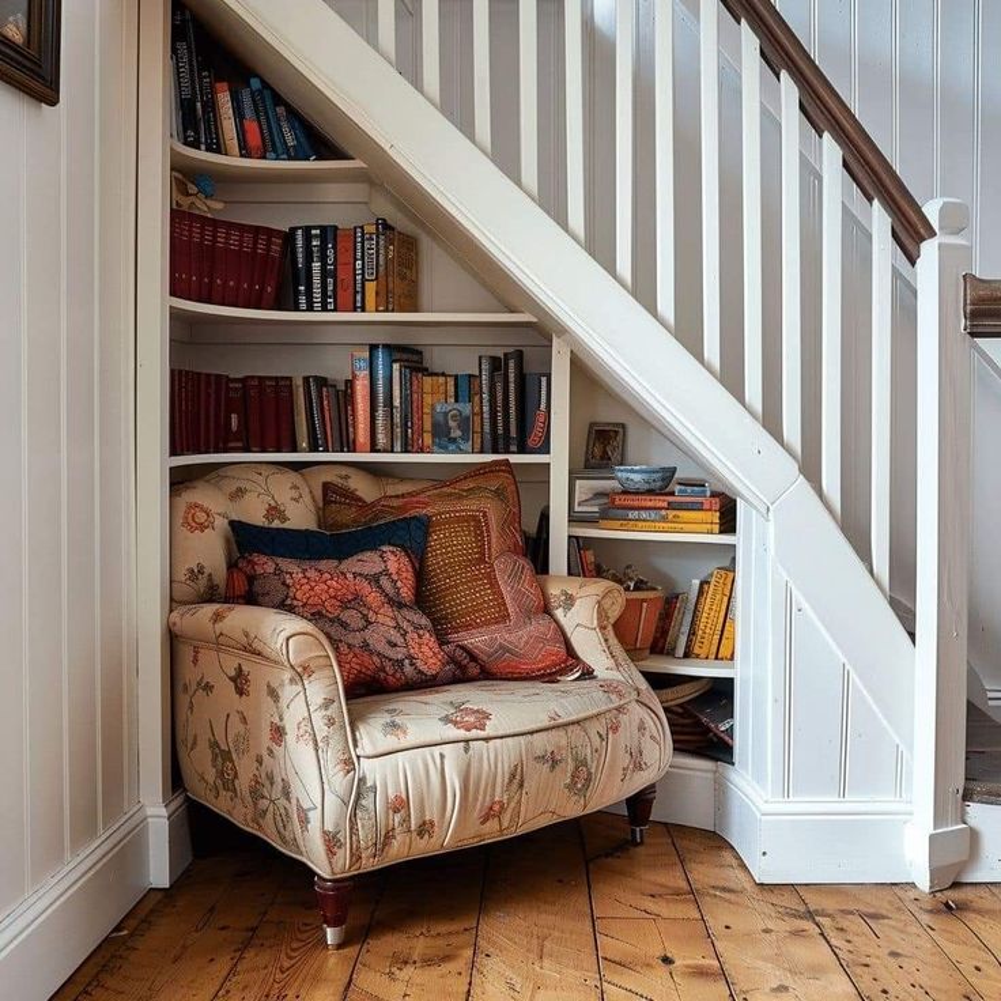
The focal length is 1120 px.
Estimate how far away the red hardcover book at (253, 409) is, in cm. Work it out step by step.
Edge pixels: (252, 376), (255, 451)
True size ≈ 18.5 cm
Size in pixels = √((255 - 252)² + (451 - 376)²) = 75 px
Depth = focal length · true size / size in pixels = 1120 · 18.5 / 75 = 276.3 cm
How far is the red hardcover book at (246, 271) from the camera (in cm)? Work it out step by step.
Edge pixels: (248, 225), (243, 308)
True size ≈ 19.4 cm
Size in pixels = √((248 - 243)² + (308 - 225)²) = 83 px
Depth = focal length · true size / size in pixels = 1120 · 19.4 / 83 = 261.8 cm
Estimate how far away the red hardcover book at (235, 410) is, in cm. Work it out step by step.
Edge pixels: (236, 378), (236, 451)
True size ≈ 18.1 cm
Size in pixels = 451 - 378 = 73 px
Depth = focal length · true size / size in pixels = 1120 · 18.1 / 73 = 277.7 cm
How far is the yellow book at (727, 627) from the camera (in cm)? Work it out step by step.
Edge pixels: (732, 591), (724, 661)
True size ≈ 17.0 cm
Size in pixels = √((732 - 724)² + (661 - 591)²) = 70 px
Depth = focal length · true size / size in pixels = 1120 · 17.0 / 70 = 272.0 cm
